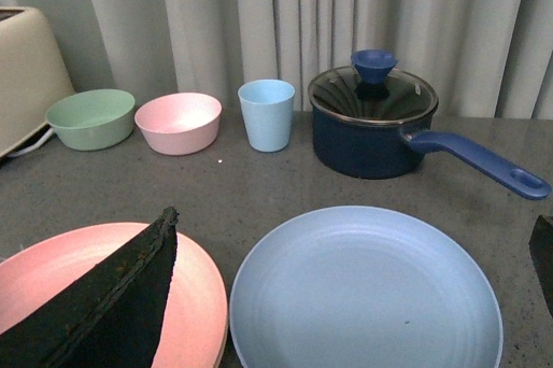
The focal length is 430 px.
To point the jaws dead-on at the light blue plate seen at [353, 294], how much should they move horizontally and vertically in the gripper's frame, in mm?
right by 27 mm, then down by 251 mm
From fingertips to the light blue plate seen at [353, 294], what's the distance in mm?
313 mm
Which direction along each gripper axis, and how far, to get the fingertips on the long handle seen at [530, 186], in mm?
right by 181 mm, then down by 158 mm, then forward by 224 mm
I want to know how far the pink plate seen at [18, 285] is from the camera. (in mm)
368 mm
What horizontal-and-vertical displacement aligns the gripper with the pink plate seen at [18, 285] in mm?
left by 265 mm, then down by 230 mm
